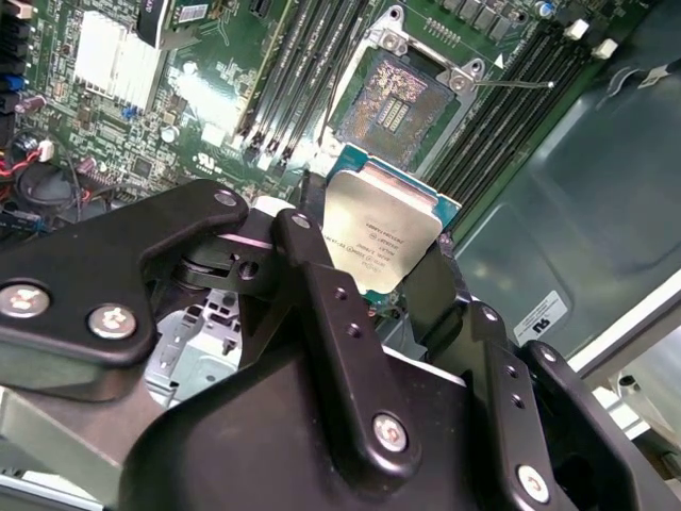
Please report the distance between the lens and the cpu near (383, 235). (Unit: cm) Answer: Roughly 14.6 cm from the viewpoint.
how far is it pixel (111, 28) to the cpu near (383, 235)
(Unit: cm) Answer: Best guess: 20.8 cm.
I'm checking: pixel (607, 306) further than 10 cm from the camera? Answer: yes
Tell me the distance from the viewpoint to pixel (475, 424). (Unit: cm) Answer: I'd say 8.2 cm.
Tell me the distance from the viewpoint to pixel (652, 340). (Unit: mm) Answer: 152 mm from the camera.
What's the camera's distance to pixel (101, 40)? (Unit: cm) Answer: The camera is 23.8 cm from pixel (101, 40).
